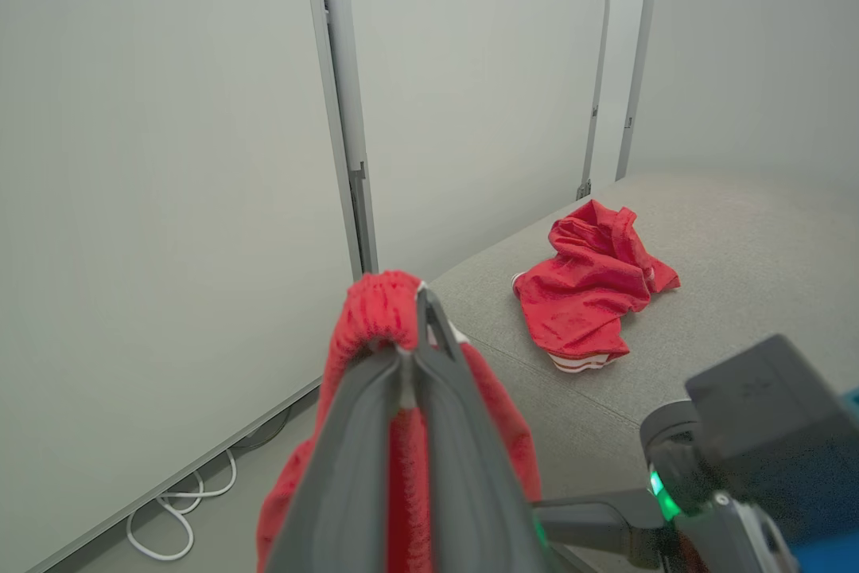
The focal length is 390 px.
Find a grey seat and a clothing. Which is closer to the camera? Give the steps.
Grey seat: at (764, 247), depth: about 60.2 cm
Clothing: at (595, 281), depth: about 46.2 cm
Comparison: 46.2 < 60.2
Closer: clothing
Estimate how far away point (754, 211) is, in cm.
73.2
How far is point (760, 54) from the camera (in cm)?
101.2
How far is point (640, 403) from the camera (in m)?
0.389
